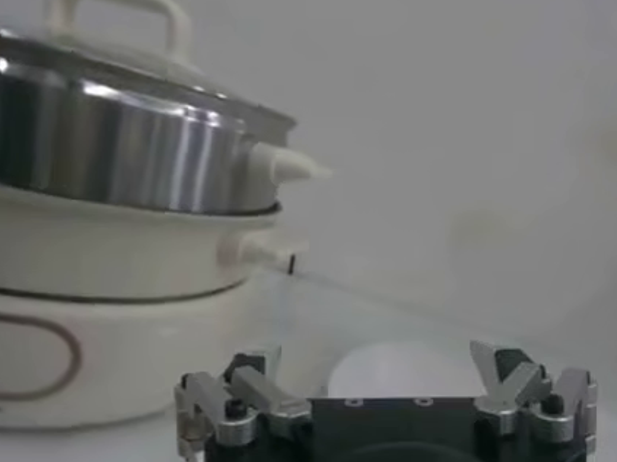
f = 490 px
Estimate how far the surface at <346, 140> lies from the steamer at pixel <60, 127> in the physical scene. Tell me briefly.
Looks like 507 millimetres.
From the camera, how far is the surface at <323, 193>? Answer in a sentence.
It's roughly 749 millimetres from the lens.
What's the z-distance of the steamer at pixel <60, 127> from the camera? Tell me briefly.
266 millimetres.
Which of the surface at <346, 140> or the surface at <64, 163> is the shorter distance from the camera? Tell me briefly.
Closer: the surface at <64, 163>
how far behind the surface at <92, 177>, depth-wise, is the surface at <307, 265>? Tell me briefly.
Around 497 millimetres deeper.
